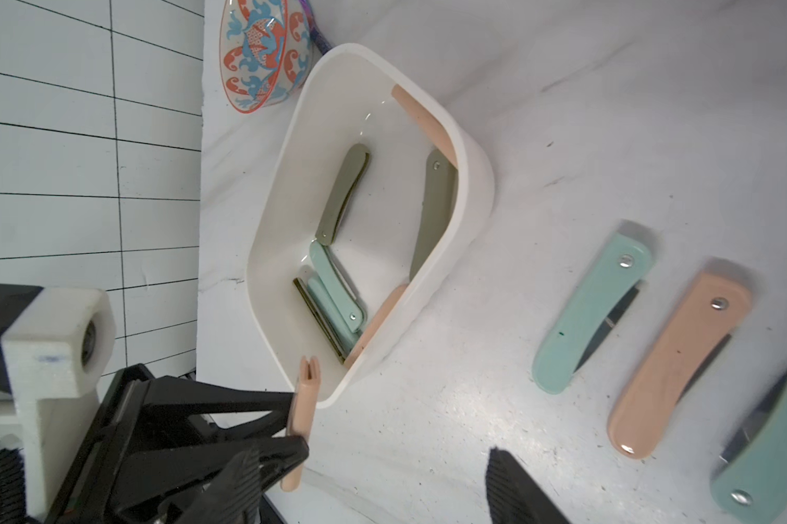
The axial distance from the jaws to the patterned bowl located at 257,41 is 0.37 metres.
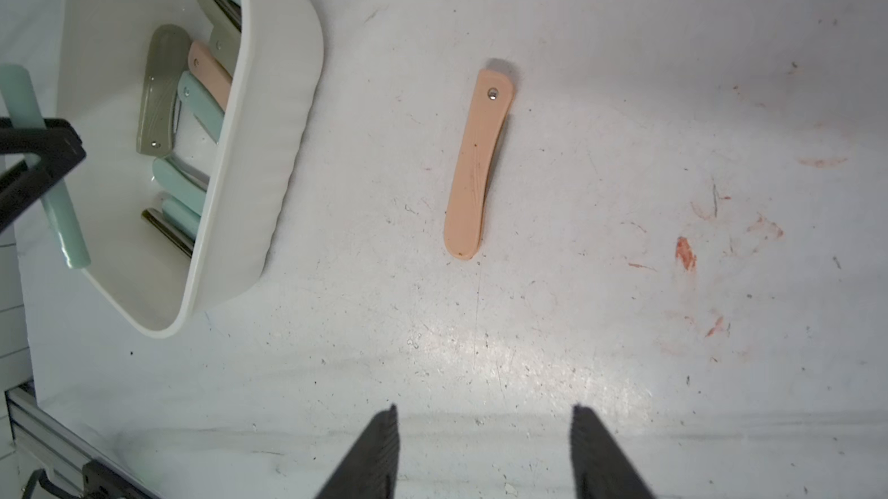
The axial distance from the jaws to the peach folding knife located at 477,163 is 0.13 metres.
